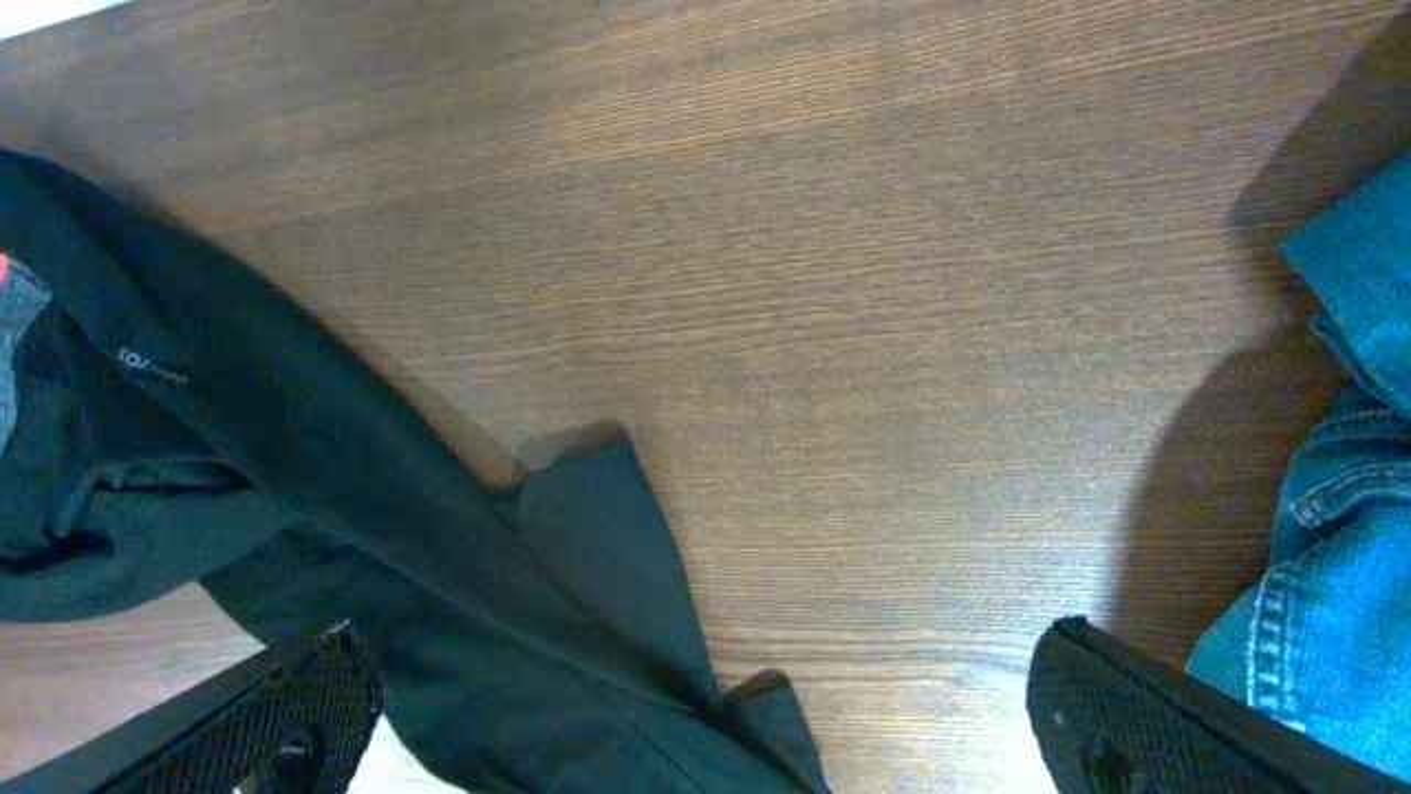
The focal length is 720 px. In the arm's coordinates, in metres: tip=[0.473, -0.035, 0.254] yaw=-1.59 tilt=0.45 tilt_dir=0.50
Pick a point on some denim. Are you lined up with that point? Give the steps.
Denim: pixel (1306, 649)
Where the gripper would land: (826, 444)
Offset right in the image: about 0.173 m
Offset up in the image: about -0.061 m
Image right, in the arm's axes = (cos(yaw), sin(yaw)) = (cos(-1.59), sin(-1.59)) = (-0.019, -1.000)
Image up, in the arm's axes = (-sin(yaw), cos(yaw)) = (1.000, -0.019)
Move = offset right * image right + offset up * image up = 0.173 * (-0.019, -1.000) + (-0.061) * (1.000, -0.019) = (-0.064, -0.172) m
New position = tip + move = (0.473, -0.035) + (-0.064, -0.172) = (0.409, -0.207) m
Distance to move = sqrt((-0.064)^2 + (-0.172)^2) = 0.184 m
Lined up (within 0.02 m)? 0.184 >= 0.02, so no
